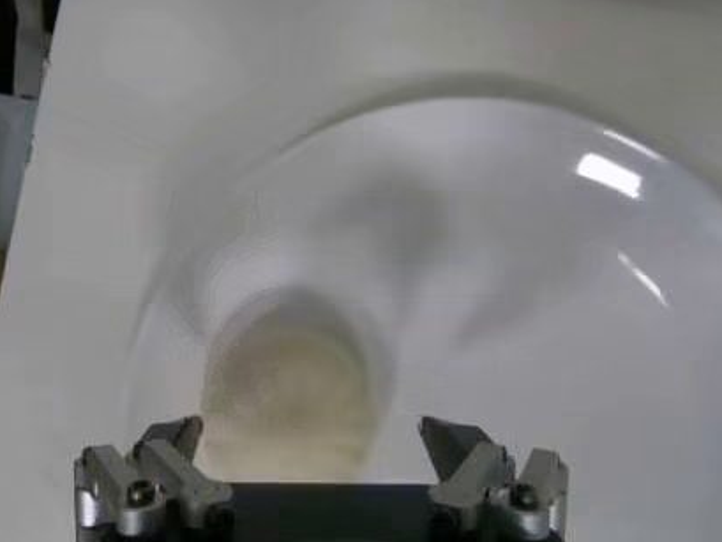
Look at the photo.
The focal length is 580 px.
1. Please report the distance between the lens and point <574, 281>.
About 11.4 in
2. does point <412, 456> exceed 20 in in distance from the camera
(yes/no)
No
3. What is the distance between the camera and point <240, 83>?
About 11.4 in
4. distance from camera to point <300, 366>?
About 10.7 in
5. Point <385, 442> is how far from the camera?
About 11.0 in
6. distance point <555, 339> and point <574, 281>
About 1.1 in
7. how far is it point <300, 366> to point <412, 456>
About 2.7 in
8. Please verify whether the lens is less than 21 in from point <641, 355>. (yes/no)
Yes
